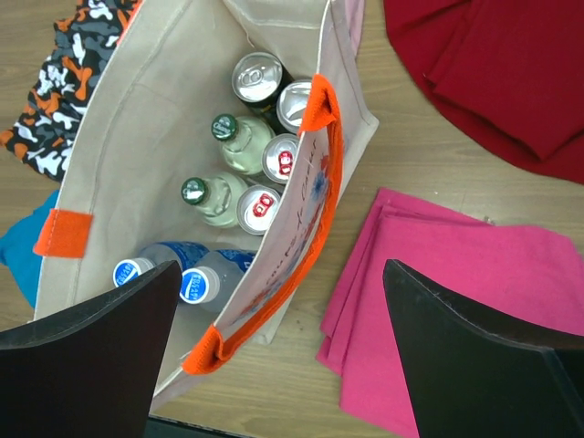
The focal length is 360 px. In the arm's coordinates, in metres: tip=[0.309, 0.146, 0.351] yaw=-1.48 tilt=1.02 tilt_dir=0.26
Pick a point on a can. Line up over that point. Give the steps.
Can: pixel (258, 204)
Going straight down, the gripper lands at: (354, 266)
Error right in the picture: about -0.086 m
Error up in the picture: about 0.064 m
Picture right, in the arm's axes = (cos(yaw), sin(yaw)) = (cos(-1.48), sin(-1.48)) = (0.091, -0.996)
Picture up, in the arm's axes = (-sin(yaw), cos(yaw)) = (0.996, 0.091)
Move = error right * picture right + error up * picture up = -0.086 * (0.091, -0.996) + 0.064 * (0.996, 0.091) = (0.056, 0.091) m
Target = tip + move = (0.309, 0.146) + (0.056, 0.091) = (0.365, 0.237) m
Length of the move = sqrt(0.056^2 + 0.091^2) = 0.107 m
Lined up already (within 0.02 m)? 0.107 >= 0.02, so no
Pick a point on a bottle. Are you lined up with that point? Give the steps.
Bottle: pixel (213, 195)
Going straight down, the gripper lands at: (354, 266)
Error right in the picture: about -0.128 m
Error up in the picture: about 0.072 m
Picture right, in the arm's axes = (cos(yaw), sin(yaw)) = (cos(-1.48), sin(-1.48)) = (0.091, -0.996)
Picture up, in the arm's axes = (-sin(yaw), cos(yaw)) = (0.996, 0.091)
Move = error right * picture right + error up * picture up = -0.128 * (0.091, -0.996) + 0.072 * (0.996, 0.091) = (0.060, 0.134) m
Target = tip + move = (0.309, 0.146) + (0.060, 0.134) = (0.369, 0.280) m
Length of the move = sqrt(0.060^2 + 0.134^2) = 0.147 m
Lined up (within 0.02 m)? 0.147 >= 0.02, so no
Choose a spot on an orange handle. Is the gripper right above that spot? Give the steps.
Orange handle: pixel (213, 350)
Going straight down, the gripper lands at: (354, 266)
Error right in the picture: about -0.079 m
Error up in the picture: about -0.058 m
Picture right, in the arm's axes = (cos(yaw), sin(yaw)) = (cos(-1.48), sin(-1.48)) = (0.091, -0.996)
Picture up, in the arm's axes = (-sin(yaw), cos(yaw)) = (0.996, 0.091)
Move = error right * picture right + error up * picture up = -0.079 * (0.091, -0.996) + (-0.058) * (0.996, 0.091) = (-0.065, 0.073) m
Target = tip + move = (0.309, 0.146) + (-0.065, 0.073) = (0.244, 0.219) m
Length of the move = sqrt((-0.065)^2 + 0.073^2) = 0.098 m
Lined up (within 0.02 m)? 0.098 >= 0.02, so no
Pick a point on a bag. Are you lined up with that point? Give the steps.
Bag: pixel (144, 139)
Going straight down, the gripper lands at: (354, 266)
Error right in the picture: about -0.178 m
Error up in the picture: about 0.122 m
Picture right, in the arm's axes = (cos(yaw), sin(yaw)) = (cos(-1.48), sin(-1.48)) = (0.091, -0.996)
Picture up, in the arm's axes = (-sin(yaw), cos(yaw)) = (0.996, 0.091)
Move = error right * picture right + error up * picture up = -0.178 * (0.091, -0.996) + 0.122 * (0.996, 0.091) = (0.105, 0.188) m
Target = tip + move = (0.309, 0.146) + (0.105, 0.188) = (0.414, 0.334) m
Length of the move = sqrt(0.105^2 + 0.188^2) = 0.215 m
Lined up (within 0.02 m)? 0.215 >= 0.02, so no
